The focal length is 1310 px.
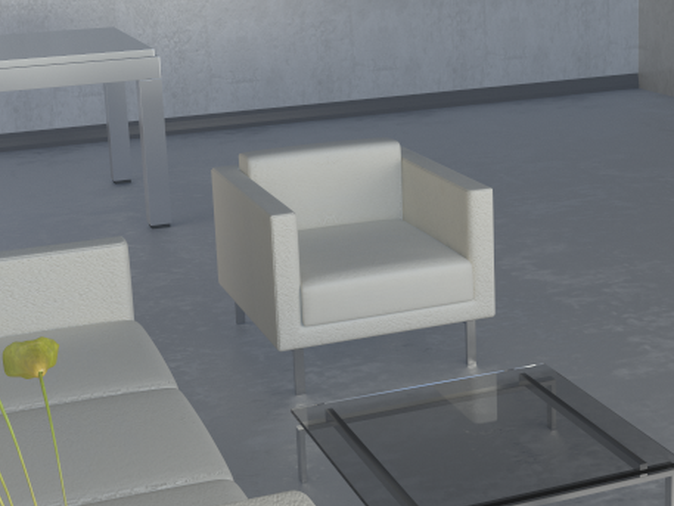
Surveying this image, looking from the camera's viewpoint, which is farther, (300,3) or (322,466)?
(300,3)

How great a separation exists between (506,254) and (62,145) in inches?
151

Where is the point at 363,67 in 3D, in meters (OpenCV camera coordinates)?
(0.18, -1.28, 8.95)

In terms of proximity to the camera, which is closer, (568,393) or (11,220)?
(568,393)

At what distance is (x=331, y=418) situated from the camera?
138 inches

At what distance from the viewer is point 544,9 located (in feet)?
30.4

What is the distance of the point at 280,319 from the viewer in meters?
4.09

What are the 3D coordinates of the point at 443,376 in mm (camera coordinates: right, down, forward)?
(346, 401, 4272)

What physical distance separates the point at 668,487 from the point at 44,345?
1.82m

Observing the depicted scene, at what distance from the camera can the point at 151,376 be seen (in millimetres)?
3368

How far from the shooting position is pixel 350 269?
4159 mm

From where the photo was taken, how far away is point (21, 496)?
9.02 feet

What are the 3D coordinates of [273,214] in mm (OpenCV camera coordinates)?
(-192, -119, 4014)

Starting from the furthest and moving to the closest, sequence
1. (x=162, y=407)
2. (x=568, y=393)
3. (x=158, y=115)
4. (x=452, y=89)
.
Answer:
(x=452, y=89) → (x=158, y=115) → (x=568, y=393) → (x=162, y=407)

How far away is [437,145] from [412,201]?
3283 millimetres

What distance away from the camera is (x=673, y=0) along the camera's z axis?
29.7 feet

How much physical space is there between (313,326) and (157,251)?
75.6 inches

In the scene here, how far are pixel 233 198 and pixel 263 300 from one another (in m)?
0.41

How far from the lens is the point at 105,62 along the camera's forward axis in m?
6.01

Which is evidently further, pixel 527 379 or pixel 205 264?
pixel 205 264

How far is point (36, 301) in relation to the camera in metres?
3.75

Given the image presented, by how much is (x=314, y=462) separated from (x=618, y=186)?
3.46 meters

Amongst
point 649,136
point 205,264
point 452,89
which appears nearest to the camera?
point 205,264
